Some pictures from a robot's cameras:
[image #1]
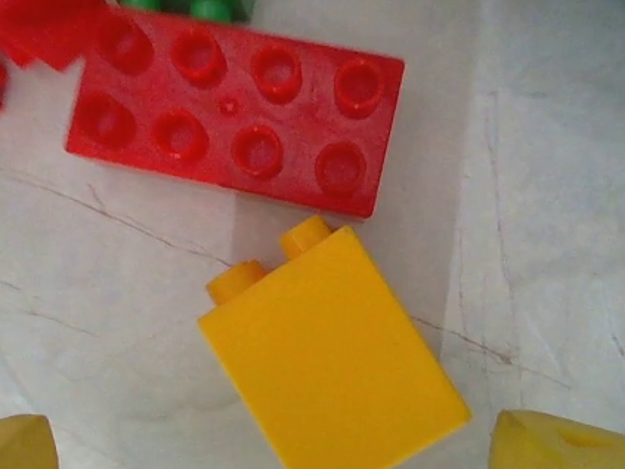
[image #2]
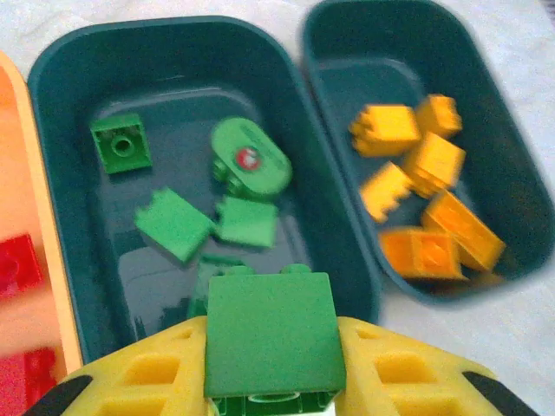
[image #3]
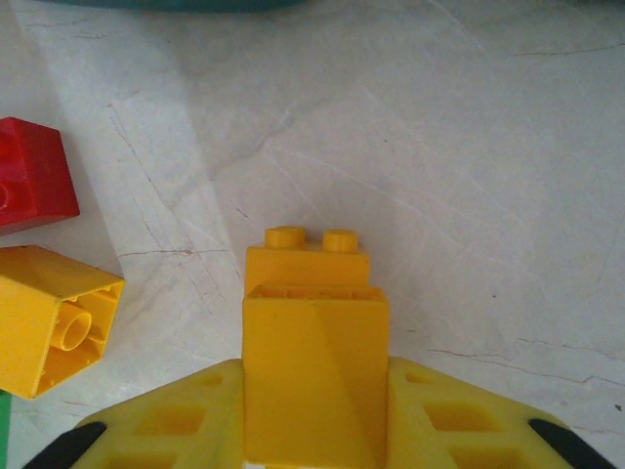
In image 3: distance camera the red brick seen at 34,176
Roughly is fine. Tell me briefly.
About 0.12 m from the camera.
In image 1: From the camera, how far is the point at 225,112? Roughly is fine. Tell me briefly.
Somewhere near 0.11 m.
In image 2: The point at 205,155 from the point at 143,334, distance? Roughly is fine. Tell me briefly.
0.14 m
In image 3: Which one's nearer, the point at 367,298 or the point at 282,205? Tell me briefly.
Should be the point at 367,298.
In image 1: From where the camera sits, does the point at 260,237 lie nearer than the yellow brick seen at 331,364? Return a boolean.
False
